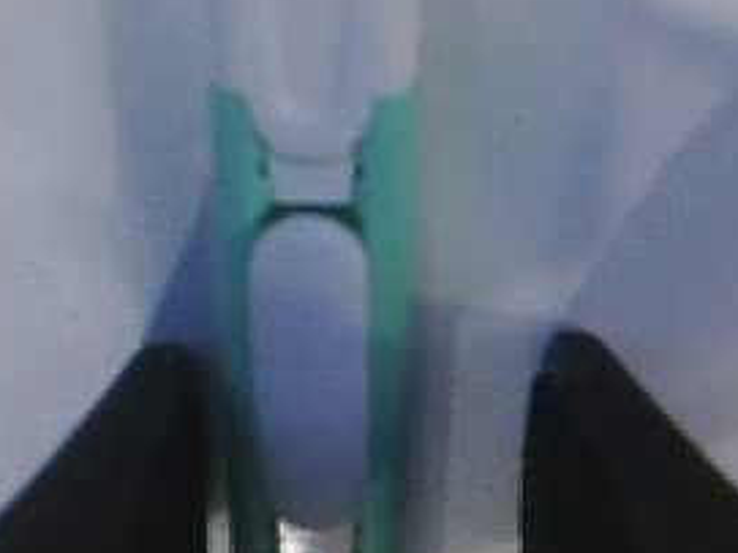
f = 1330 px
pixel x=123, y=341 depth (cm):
12.1
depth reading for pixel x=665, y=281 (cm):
11.6
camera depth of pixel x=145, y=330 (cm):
12.0
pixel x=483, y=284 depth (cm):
11.7
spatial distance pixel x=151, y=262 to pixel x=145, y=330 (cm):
0.7
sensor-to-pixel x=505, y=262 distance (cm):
11.6
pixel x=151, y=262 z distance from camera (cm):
11.7
